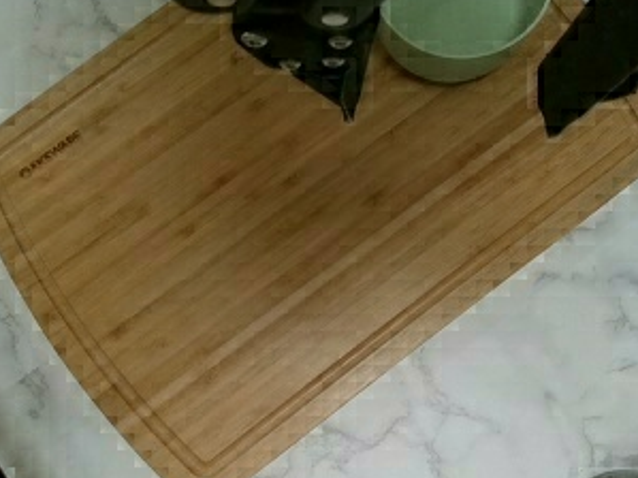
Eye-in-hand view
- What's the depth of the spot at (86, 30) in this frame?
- 0.479 m
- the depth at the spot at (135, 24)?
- 0.478 m
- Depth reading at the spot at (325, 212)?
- 0.442 m
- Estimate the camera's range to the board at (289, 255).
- 0.438 m
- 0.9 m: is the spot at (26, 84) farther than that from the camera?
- No
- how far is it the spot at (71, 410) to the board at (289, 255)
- 0.179 m
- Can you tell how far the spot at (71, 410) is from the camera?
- 0.443 m
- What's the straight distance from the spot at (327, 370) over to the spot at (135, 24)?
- 0.282 m
